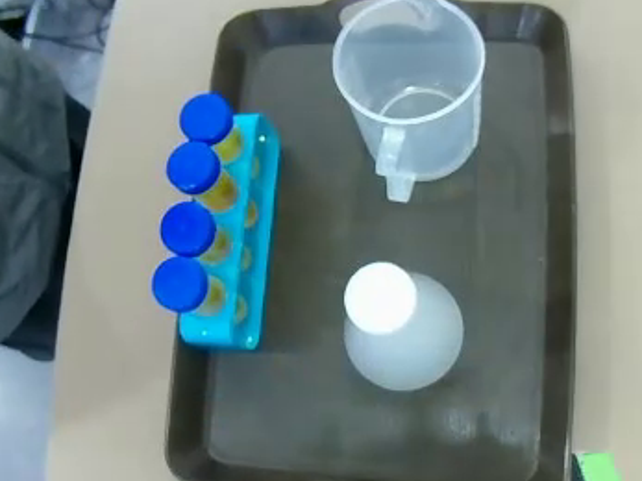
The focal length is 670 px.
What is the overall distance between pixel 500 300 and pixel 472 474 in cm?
12.6

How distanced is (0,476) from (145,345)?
1.290 m

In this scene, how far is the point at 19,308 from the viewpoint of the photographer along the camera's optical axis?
2.155 feet

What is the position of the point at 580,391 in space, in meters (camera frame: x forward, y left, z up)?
(0.446, -0.185, -0.105)

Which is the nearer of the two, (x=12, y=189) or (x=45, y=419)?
(x=12, y=189)

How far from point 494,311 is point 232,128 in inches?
8.81

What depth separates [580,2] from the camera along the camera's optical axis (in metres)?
0.526

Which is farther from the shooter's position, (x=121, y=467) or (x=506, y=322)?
(x=121, y=467)

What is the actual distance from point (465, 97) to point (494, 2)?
6.49 inches

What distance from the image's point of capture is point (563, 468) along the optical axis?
41.0 cm

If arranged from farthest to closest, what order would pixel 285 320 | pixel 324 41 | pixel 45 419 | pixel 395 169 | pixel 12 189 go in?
pixel 45 419
pixel 12 189
pixel 324 41
pixel 285 320
pixel 395 169

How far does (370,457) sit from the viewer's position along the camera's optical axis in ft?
1.513

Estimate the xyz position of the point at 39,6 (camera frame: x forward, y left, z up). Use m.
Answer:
(1.710, 0.786, 0.672)

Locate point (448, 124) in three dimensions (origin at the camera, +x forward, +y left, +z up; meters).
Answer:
(0.412, -0.079, 0.073)

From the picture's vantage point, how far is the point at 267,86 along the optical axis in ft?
1.836

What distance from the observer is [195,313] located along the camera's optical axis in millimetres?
452

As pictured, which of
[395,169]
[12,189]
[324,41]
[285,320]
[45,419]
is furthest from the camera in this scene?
[45,419]

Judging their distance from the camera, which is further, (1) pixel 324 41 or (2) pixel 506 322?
(1) pixel 324 41

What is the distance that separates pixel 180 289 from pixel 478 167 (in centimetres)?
23.9

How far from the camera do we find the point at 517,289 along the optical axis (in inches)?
18.53

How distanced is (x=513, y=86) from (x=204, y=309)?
29.5 centimetres

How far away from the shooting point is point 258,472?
47.3 centimetres

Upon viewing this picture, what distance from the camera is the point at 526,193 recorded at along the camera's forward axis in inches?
19.19
